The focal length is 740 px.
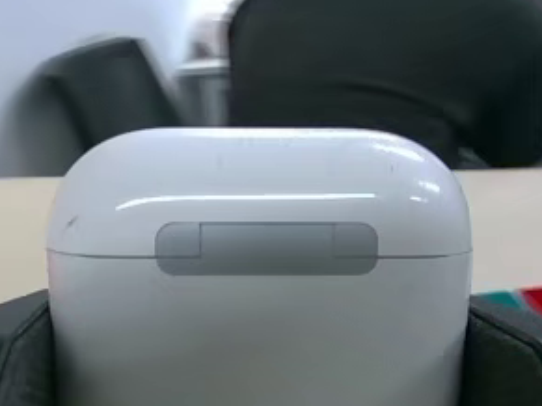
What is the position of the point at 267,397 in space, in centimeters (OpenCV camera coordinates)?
(0.0, 2.3, 8.7)

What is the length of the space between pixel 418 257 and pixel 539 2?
89.8 cm

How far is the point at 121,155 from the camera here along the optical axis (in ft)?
0.300

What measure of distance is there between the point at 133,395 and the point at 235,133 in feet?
0.115

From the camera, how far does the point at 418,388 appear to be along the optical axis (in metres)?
0.088

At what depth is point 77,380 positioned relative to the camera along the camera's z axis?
86 millimetres

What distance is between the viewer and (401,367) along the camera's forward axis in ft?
0.287

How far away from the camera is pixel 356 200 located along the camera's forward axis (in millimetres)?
86

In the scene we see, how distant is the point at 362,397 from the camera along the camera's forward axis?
87mm

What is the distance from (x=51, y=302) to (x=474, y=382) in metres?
0.053

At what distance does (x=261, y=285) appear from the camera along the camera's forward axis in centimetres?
8.5

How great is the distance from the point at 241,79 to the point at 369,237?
894 mm

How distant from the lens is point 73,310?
8.5cm

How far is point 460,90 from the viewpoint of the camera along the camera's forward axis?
88.7 cm

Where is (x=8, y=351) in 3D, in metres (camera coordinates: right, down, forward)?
(-0.028, 0.016, 0.074)

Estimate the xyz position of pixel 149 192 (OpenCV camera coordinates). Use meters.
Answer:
(-0.014, -0.001, 0.086)
